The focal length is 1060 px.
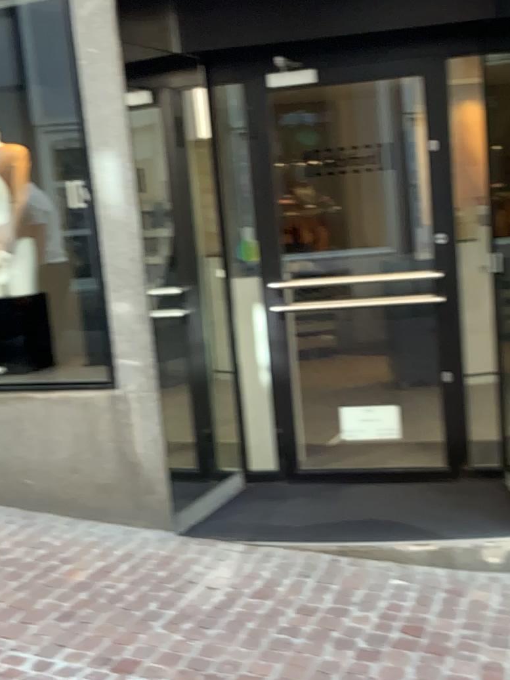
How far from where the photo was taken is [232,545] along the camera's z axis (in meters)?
4.65

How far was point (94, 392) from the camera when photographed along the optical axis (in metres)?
4.92

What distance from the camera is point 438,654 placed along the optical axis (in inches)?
144

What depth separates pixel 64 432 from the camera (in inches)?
196

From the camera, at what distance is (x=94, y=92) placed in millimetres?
4659

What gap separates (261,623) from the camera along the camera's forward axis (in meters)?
3.91

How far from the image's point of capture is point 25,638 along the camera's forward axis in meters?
3.76

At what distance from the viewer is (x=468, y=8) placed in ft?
15.6

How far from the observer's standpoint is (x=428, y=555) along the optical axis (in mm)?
4442
